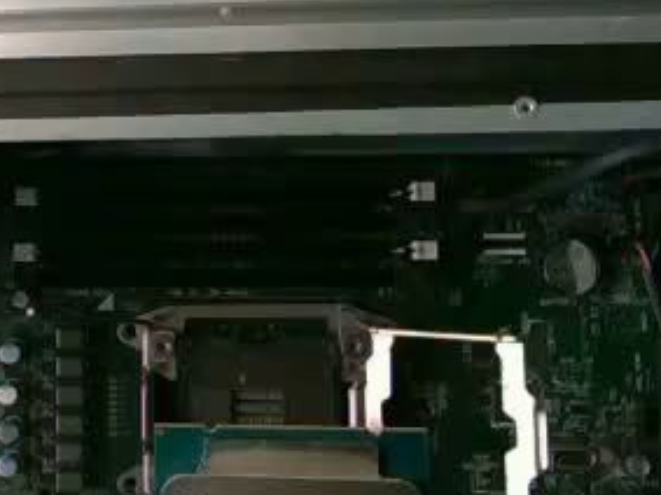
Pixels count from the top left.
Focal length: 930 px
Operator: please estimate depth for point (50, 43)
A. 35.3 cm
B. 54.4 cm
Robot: A
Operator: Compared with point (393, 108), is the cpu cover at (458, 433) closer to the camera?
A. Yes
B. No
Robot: B
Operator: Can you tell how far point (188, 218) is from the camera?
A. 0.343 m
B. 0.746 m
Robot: A
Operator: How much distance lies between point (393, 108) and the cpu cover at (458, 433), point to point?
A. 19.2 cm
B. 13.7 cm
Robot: A
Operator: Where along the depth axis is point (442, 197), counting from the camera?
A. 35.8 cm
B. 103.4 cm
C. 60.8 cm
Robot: A
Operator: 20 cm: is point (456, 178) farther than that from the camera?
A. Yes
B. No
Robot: A
